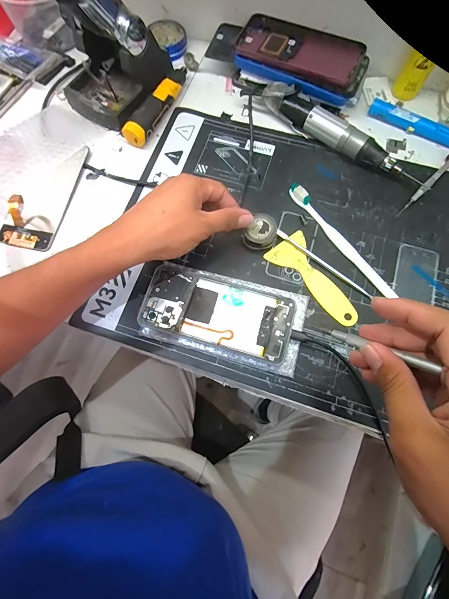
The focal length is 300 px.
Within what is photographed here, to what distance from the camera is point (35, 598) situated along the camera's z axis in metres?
0.176

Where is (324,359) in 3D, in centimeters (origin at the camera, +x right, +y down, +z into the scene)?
(10.8, 6.5, 32.2)

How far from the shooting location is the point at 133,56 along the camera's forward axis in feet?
1.255

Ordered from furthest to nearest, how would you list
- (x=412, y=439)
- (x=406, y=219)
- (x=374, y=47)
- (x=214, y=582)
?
(x=374, y=47) → (x=406, y=219) → (x=214, y=582) → (x=412, y=439)

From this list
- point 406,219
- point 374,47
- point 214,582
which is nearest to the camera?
point 214,582

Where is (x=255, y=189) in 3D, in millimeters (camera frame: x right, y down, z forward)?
(40, -143, 386)

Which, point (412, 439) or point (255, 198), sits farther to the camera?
point (255, 198)

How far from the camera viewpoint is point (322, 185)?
0.388m

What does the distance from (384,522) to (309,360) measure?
1.019m

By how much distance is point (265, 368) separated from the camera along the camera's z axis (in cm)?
31.2

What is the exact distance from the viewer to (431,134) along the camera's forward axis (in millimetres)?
399

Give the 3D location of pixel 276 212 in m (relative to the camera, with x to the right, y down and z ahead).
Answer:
(0.066, -0.111, 0.377)

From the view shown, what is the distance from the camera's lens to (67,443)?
45.8cm

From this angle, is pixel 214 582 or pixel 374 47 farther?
pixel 374 47

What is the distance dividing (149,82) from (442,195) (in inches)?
16.75

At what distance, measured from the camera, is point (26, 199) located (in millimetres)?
365

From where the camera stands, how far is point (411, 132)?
16.19 inches

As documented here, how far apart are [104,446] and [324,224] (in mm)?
435

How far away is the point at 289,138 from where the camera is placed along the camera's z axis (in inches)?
16.40

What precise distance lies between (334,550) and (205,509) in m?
0.876

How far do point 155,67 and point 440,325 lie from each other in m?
0.476

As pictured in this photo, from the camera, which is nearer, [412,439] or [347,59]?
[412,439]

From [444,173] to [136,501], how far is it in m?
0.527
